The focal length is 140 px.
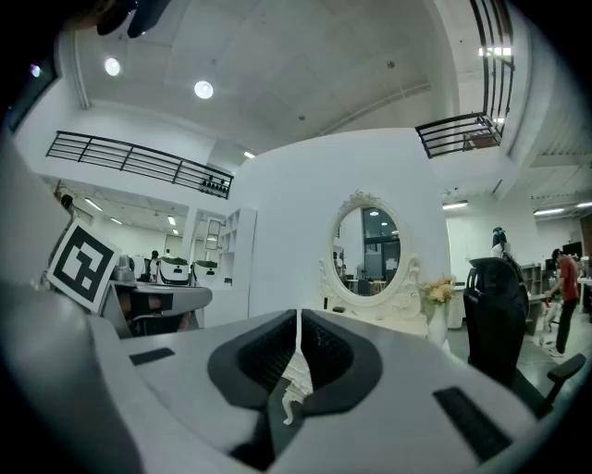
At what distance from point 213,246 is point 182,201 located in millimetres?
1671

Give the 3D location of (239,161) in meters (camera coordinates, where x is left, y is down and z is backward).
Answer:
(2.229, -2.893, -4.747)

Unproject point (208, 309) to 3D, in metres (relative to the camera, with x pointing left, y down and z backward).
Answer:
(1.067, 0.875, -1.403)

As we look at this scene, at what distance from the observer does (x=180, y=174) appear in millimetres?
2971

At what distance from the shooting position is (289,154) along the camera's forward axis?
173.5cm

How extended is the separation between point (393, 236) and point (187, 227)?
378.6cm

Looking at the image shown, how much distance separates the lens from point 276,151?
6.787 ft

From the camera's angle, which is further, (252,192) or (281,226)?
(252,192)

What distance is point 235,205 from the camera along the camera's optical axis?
2948mm

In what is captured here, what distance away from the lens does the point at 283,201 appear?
1.568m

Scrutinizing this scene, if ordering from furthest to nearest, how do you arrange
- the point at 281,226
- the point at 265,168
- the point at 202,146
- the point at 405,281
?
the point at 202,146 > the point at 265,168 > the point at 281,226 > the point at 405,281

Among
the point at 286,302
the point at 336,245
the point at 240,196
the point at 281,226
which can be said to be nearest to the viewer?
the point at 336,245

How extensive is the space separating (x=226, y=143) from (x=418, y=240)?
20.016ft

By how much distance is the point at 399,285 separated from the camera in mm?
607

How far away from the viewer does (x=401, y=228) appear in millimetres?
664

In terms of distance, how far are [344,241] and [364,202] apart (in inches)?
11.64

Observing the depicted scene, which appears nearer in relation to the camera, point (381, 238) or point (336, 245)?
point (381, 238)

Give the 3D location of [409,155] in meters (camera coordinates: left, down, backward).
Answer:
(-0.716, -0.518, -0.675)

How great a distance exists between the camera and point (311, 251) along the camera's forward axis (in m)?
1.131

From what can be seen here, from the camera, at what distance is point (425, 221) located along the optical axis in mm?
582

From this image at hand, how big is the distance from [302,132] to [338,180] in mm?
4739

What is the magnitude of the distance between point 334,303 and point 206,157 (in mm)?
5156

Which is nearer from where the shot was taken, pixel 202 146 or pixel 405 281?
pixel 405 281
